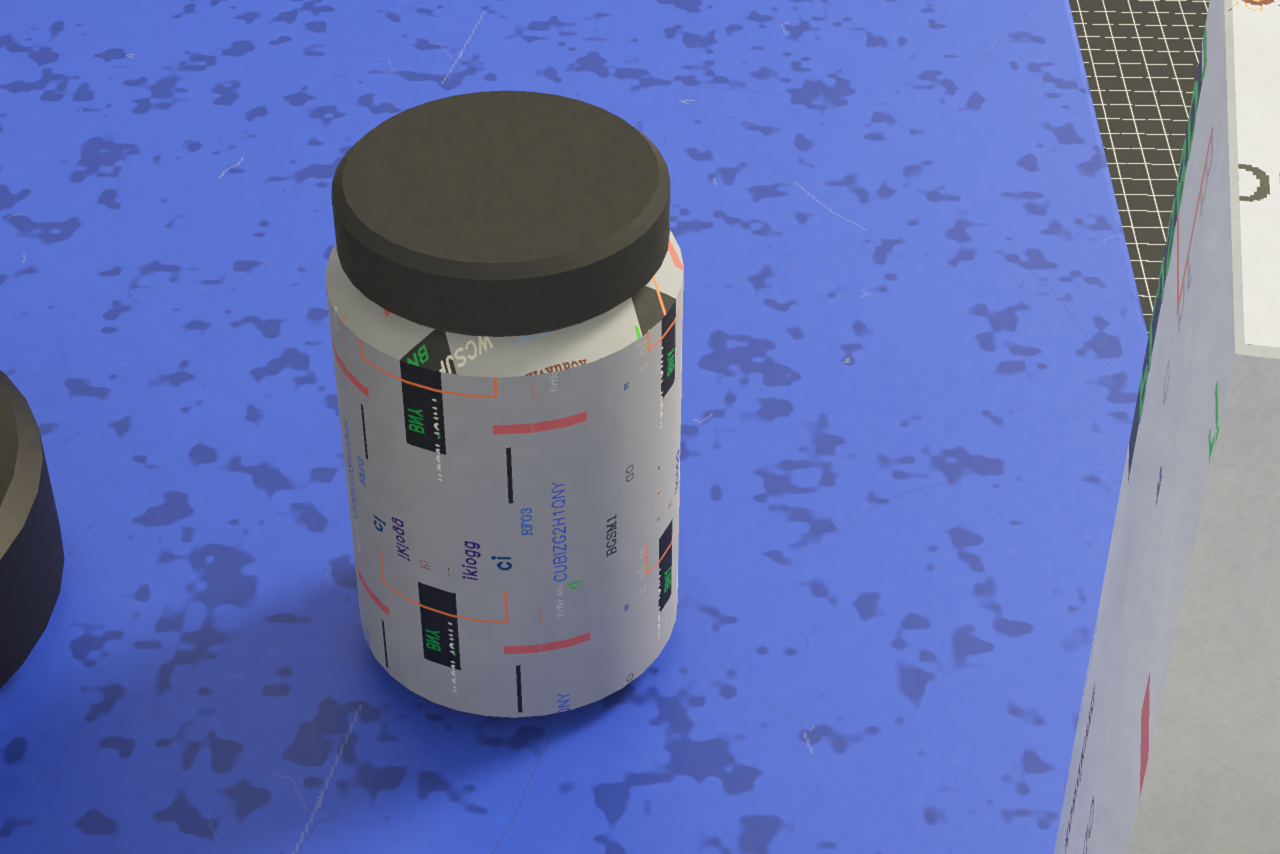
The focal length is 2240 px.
between the spot at <574, 385> and the spot at <1185, 27> which is further from camera
Answer in JSON.
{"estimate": "spot at <1185, 27>"}
Is the spot at <702, 447> in front of the jar located at <509, 398>, as seen from the camera? Answer in JSON.
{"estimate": false}
What depth does the camera see the spot at <597, 812> at? (Unit: meters) A rough figure will do. Answer in JSON.
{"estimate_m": 0.41}
How much more remote from the camera is the spot at <683, 521> than the spot at <532, 399>? (Unit: meters) A rough figure will do. Answer in JSON.
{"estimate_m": 0.10}
Let me know the depth of the spot at <461, 302>. (Unit: meters) A rough figure will do. Answer in JSON.
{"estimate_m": 0.37}
dist the jar located at <509, 398> to the spot at <597, 812>? (Unit: meters) A rough figure will do. Answer in JSON.
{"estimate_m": 0.09}
